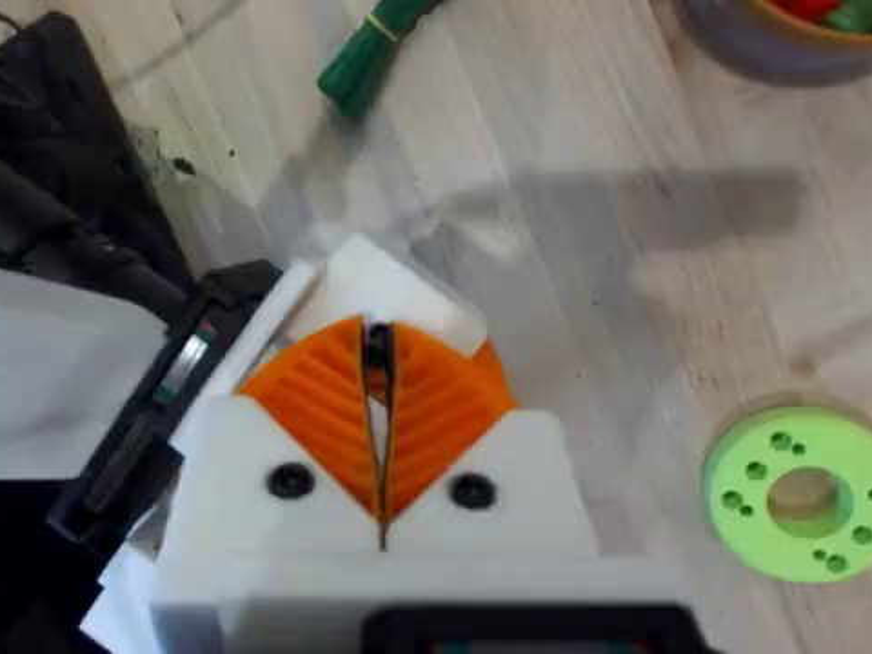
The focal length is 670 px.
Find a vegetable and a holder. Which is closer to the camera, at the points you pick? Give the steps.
Vegetable: pixel (375, 46), depth ≈ 33.9 cm
Holder: pixel (386, 282), depth ≈ 19.6 cm
Compare the depths: 19.6 < 33.9
Closer to the camera: holder
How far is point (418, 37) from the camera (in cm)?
35.4
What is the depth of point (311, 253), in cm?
38.8
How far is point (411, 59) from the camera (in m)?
0.356
